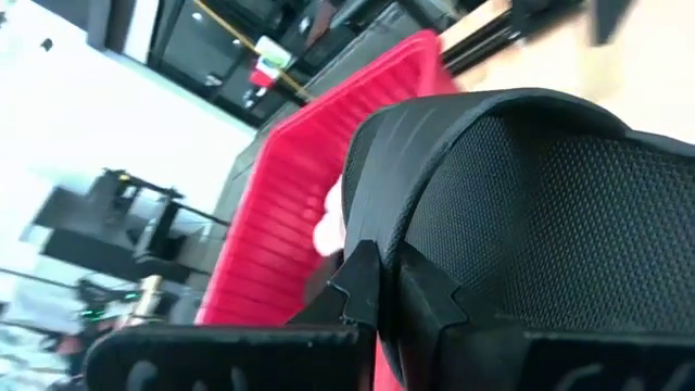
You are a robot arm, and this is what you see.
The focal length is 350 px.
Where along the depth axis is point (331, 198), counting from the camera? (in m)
0.78
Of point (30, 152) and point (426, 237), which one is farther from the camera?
point (30, 152)
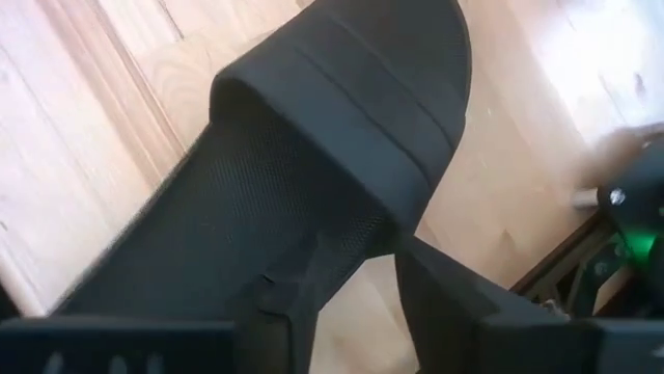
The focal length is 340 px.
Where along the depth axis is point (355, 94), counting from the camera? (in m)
0.14
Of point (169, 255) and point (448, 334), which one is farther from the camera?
point (169, 255)
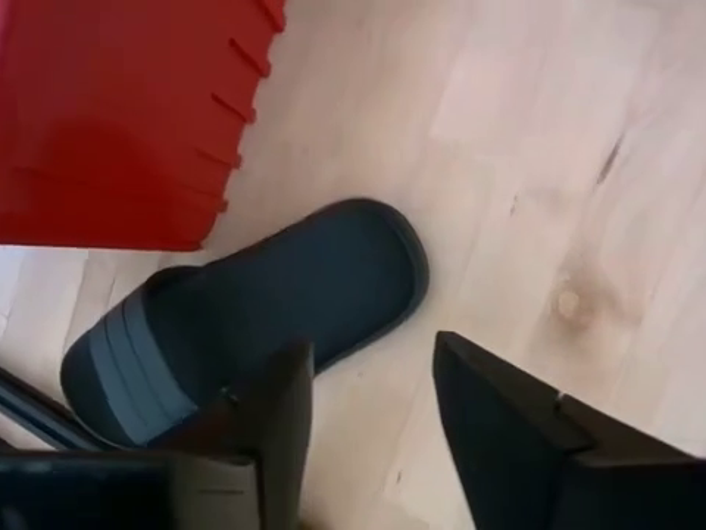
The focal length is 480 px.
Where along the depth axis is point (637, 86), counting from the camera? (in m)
0.26
